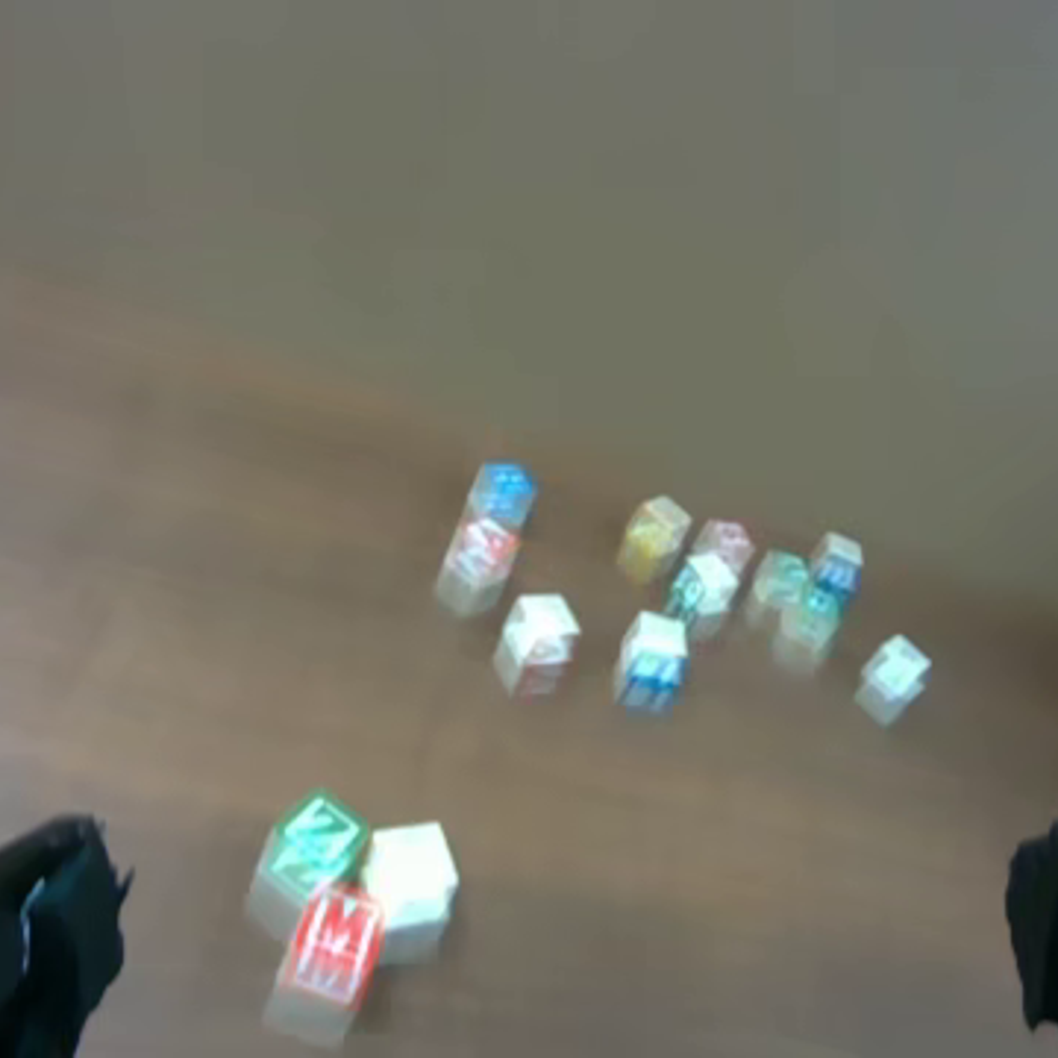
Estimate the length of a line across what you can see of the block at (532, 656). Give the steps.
Actual span ~ 5.9 cm
Edges: (520, 694), (553, 594)
Span in the image = sqrt((553 - 520)**2 + (694 - 594)**2) = 105 px
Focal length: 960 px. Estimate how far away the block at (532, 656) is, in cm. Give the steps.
Distance from the camera = focal length * actual span / span in the image = 960 * 5.9 / 105 = 53.9 cm
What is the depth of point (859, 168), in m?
0.622
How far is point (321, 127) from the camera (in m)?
0.586
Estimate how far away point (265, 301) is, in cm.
65.6
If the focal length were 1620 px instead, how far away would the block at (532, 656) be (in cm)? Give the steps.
Distance from the camera = focal length * actual span / span in the image = 1620 * 5.9 / 105 = 91.0 cm
